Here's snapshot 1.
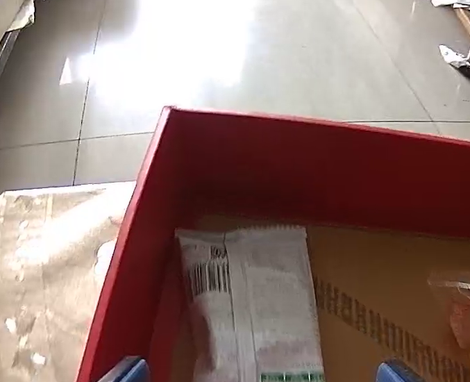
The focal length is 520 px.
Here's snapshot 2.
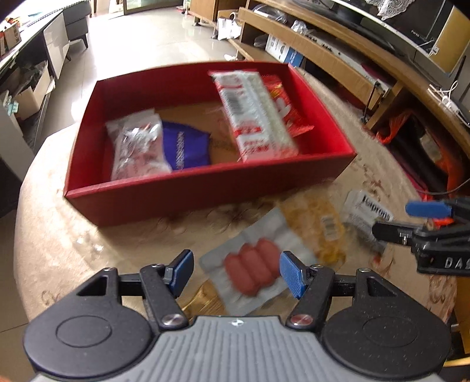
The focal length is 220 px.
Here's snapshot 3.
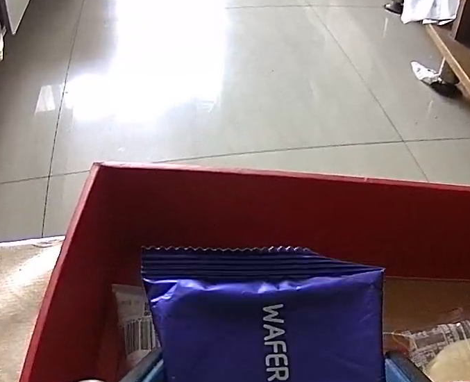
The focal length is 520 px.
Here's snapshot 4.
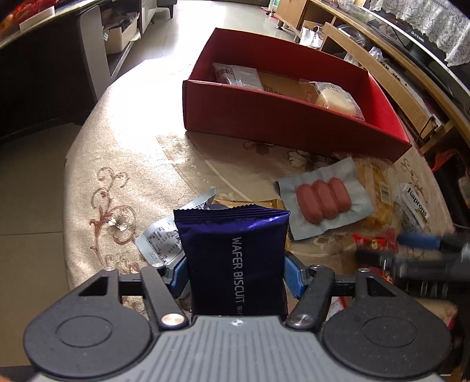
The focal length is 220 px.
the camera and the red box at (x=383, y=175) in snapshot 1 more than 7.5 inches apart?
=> yes
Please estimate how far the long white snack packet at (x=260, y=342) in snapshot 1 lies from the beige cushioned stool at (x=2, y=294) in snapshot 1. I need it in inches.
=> about 5.8 inches
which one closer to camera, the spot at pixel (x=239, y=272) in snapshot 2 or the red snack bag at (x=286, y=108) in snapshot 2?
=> the spot at pixel (x=239, y=272) in snapshot 2
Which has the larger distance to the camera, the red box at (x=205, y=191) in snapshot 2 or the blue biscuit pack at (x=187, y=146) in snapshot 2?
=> the blue biscuit pack
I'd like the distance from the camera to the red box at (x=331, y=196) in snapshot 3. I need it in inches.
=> about 10.2 inches
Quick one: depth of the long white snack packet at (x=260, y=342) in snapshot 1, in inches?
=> about 8.6 inches
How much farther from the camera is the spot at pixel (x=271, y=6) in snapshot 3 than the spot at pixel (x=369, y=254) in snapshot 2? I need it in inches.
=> 40.0 inches
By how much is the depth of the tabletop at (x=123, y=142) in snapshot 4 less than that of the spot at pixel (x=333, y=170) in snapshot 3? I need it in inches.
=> 22.4 inches
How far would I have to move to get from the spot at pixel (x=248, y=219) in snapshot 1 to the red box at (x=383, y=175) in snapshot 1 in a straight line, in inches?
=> about 3.1 inches
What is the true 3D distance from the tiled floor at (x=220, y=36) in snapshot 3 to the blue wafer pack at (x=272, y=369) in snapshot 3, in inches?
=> about 41.2 inches
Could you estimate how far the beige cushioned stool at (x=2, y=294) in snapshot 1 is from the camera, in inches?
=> about 10.3 inches
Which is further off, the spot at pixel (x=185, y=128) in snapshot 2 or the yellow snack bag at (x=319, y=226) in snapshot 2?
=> the spot at pixel (x=185, y=128) in snapshot 2
